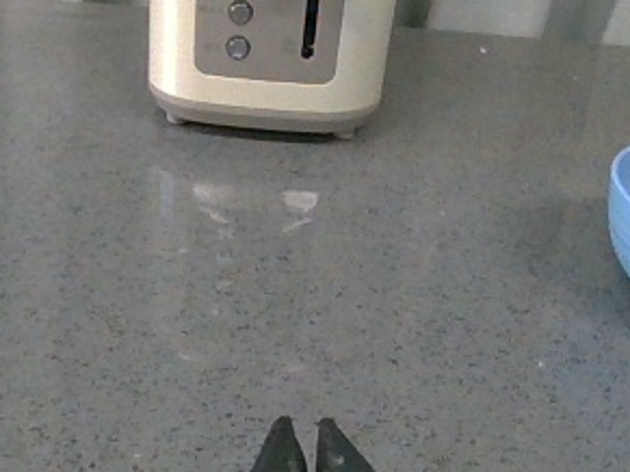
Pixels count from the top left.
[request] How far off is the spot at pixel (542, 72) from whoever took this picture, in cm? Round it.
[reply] 72 centimeters
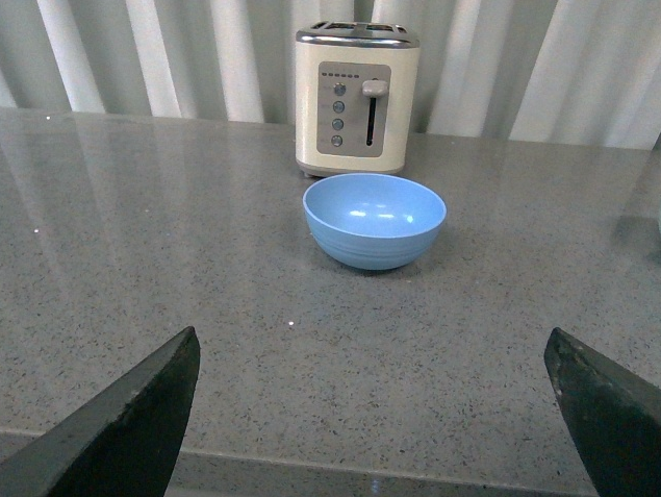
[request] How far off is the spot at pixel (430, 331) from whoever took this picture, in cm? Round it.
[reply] 32 centimeters
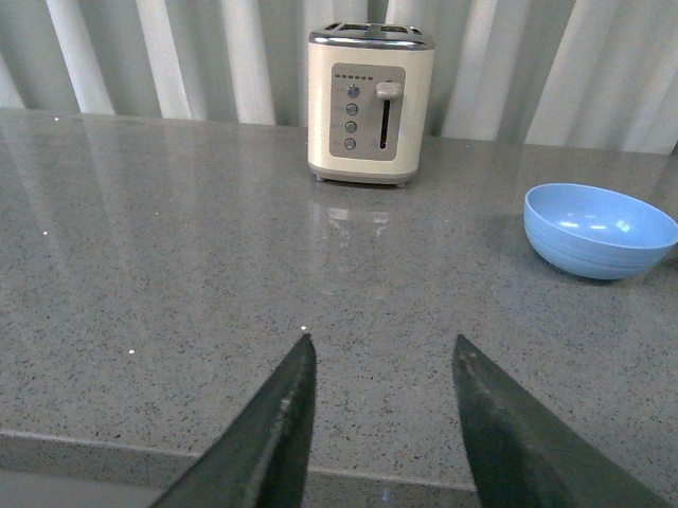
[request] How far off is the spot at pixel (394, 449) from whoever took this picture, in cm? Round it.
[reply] 24 centimeters
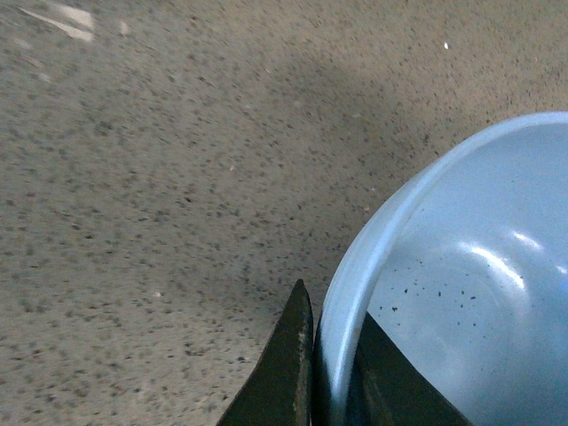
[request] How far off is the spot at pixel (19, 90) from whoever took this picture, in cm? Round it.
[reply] 14 centimeters
